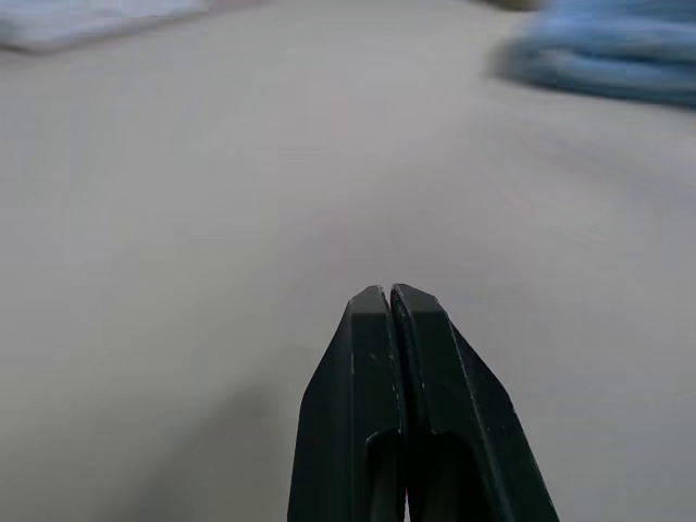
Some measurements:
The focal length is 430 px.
[INFO] depth reading for the point at (63,35): 0.372 m.
[INFO] the point at (348,337) camera range: 0.072 m.
[INFO] camera range to the point at (71,34): 0.376 m.
[INFO] the point at (348,337) to the point at (493,384) dist: 0.024 m.
[INFO] the point at (71,34) to the point at (475,386) dist: 0.467 m.
[INFO] estimated depth of the point at (365,333): 0.072 m.
[INFO] the point at (475,386) depth: 0.065 m.
